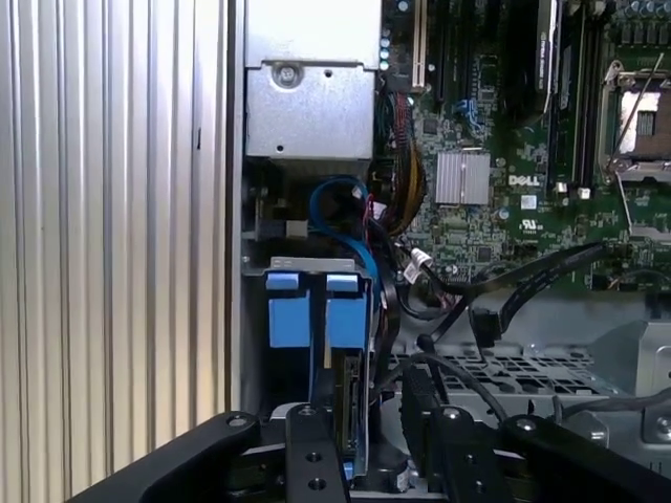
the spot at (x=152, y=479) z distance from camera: 8 centimeters
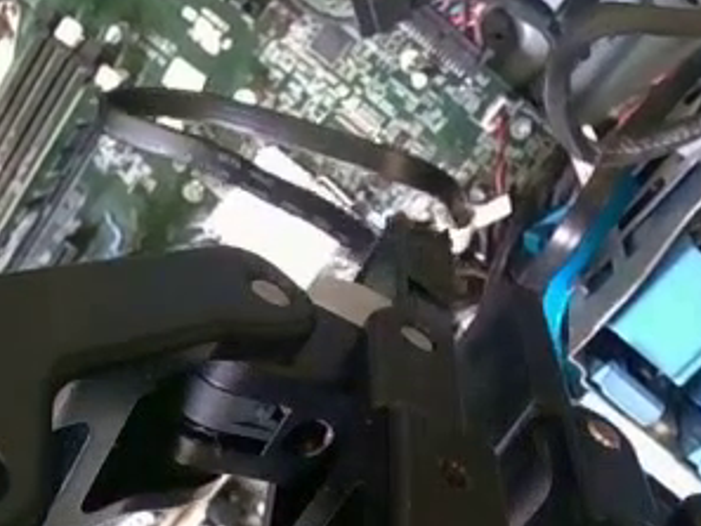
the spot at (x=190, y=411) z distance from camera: 10 centimeters
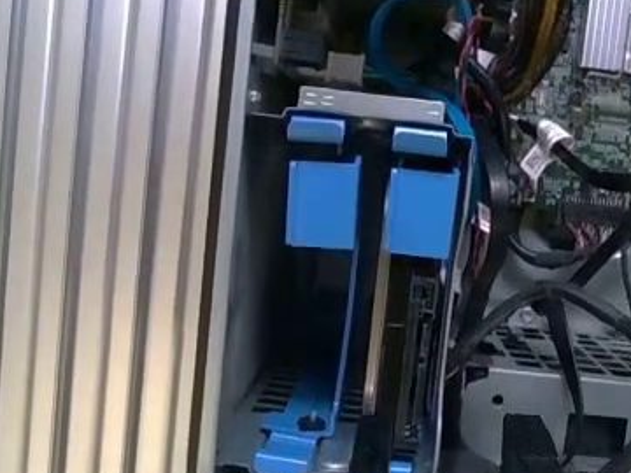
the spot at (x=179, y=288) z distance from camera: 38 centimeters
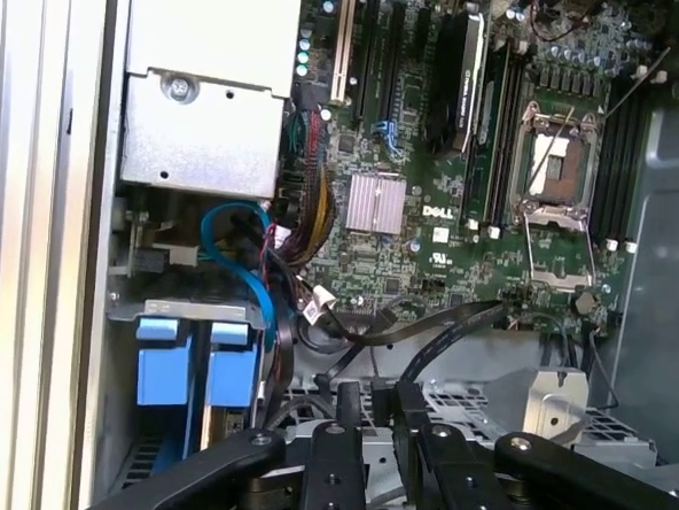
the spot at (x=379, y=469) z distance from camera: 29 centimeters
